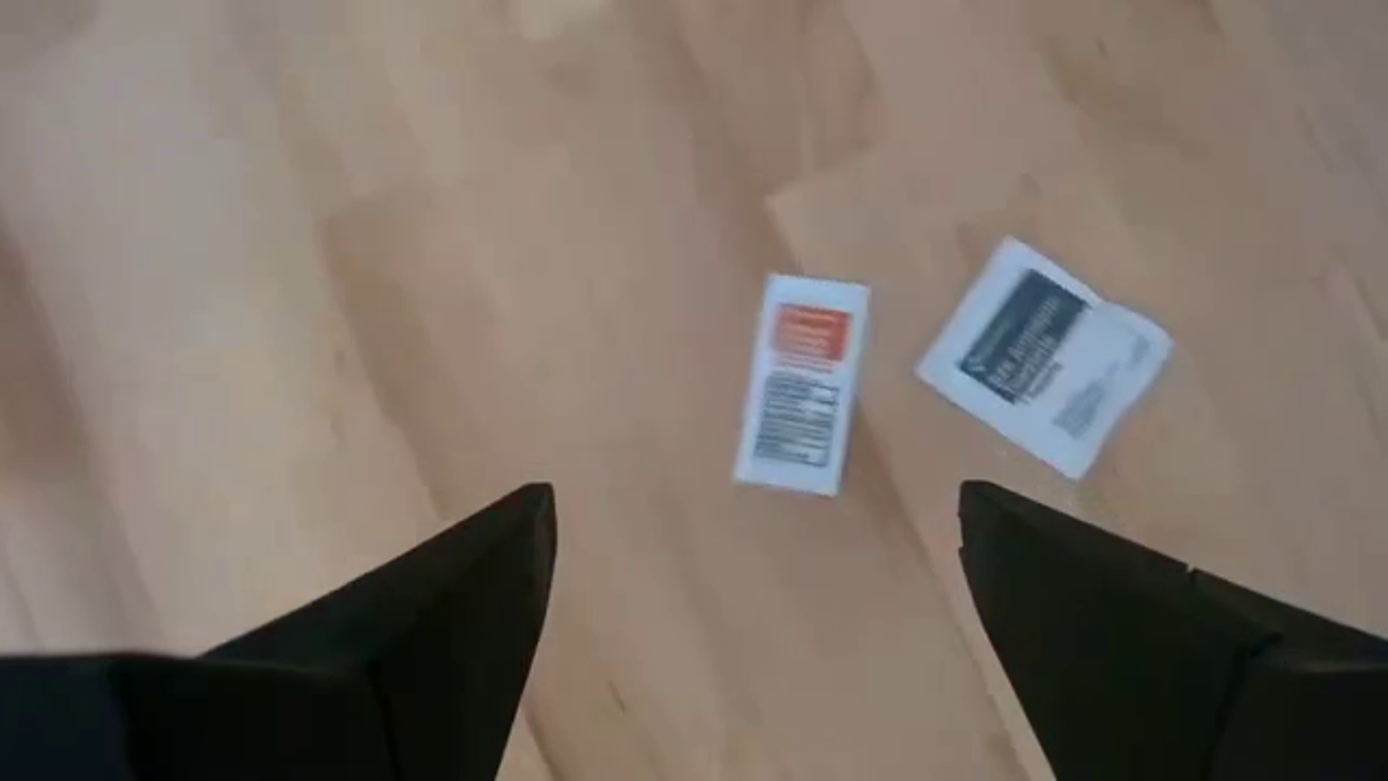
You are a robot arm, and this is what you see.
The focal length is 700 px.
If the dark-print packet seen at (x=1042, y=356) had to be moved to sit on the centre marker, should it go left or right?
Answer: Left
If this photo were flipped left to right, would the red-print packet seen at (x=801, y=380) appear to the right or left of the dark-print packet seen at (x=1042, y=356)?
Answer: Right
